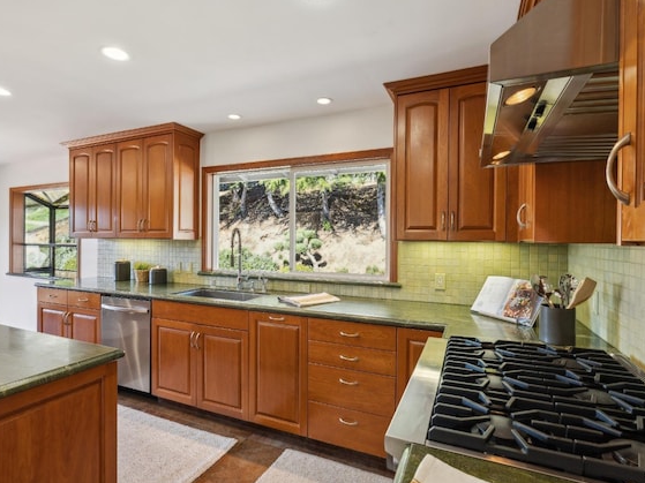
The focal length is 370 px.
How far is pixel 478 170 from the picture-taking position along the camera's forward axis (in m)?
2.27

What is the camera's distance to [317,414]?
7.67 ft

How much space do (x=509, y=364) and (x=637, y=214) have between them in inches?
31.9

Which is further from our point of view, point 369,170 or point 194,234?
point 194,234

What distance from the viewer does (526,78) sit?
28.6 inches

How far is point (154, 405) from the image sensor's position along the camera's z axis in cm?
299

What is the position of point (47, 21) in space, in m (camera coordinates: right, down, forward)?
(-1.29, -1.03, 1.73)

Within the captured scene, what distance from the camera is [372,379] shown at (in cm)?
219

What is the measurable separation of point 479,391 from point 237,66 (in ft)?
6.84

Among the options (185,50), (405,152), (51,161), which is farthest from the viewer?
(51,161)

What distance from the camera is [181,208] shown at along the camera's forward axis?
3379 millimetres

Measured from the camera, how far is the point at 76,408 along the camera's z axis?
1.36m

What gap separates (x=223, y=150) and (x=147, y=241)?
1309mm

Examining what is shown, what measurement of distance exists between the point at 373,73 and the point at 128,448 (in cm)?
283

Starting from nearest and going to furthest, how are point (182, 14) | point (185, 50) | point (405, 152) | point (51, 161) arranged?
point (182, 14), point (185, 50), point (405, 152), point (51, 161)

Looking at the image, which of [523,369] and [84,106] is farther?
[84,106]

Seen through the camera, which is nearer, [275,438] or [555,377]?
[555,377]

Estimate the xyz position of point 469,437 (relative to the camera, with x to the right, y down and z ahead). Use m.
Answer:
(0.32, 0.43, 0.82)

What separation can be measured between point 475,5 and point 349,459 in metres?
2.52

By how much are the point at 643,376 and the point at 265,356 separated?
1937mm

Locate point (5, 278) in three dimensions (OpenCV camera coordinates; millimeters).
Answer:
(-4309, 500, 4987)

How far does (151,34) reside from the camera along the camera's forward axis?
1.84 m

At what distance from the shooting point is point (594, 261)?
1.84 metres
